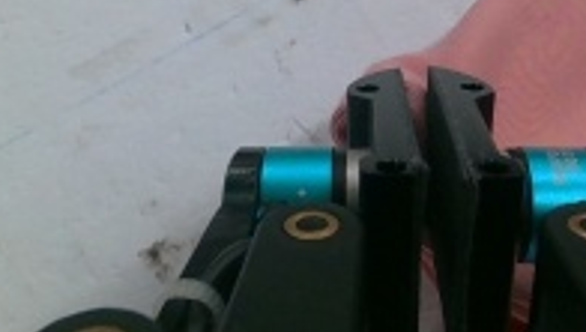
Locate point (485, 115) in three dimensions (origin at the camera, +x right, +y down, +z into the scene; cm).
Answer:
(3.0, -0.8, 9.9)

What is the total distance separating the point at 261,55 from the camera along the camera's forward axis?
15.3cm

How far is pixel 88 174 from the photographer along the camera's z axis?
0.133m

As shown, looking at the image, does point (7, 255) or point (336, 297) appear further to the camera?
point (7, 255)

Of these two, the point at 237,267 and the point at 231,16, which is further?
the point at 231,16

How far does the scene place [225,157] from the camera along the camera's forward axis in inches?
5.41

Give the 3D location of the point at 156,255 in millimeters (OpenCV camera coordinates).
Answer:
(-25, 16, 125)

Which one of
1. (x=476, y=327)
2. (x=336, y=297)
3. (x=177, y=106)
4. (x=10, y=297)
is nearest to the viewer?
(x=336, y=297)

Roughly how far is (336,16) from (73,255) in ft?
0.273

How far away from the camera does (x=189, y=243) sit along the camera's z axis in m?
0.127

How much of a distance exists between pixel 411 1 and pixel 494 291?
10.4cm

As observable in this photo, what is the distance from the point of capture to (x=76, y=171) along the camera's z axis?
5.27 inches

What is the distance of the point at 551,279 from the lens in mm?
71

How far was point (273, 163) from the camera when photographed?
8.9 centimetres

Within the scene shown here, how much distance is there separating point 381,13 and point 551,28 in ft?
0.140

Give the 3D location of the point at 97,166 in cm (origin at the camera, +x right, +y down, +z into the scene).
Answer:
(-3.9, 0.0, 13.5)

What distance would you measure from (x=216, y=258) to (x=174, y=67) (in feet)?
0.262

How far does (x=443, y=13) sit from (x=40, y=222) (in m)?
0.108

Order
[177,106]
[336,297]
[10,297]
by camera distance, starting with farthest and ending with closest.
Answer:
[177,106] > [10,297] > [336,297]

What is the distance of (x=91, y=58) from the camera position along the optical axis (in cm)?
14.9

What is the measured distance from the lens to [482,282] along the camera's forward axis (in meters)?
0.082

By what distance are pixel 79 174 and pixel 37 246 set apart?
16 millimetres

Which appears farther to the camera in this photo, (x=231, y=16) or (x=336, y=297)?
(x=231, y=16)
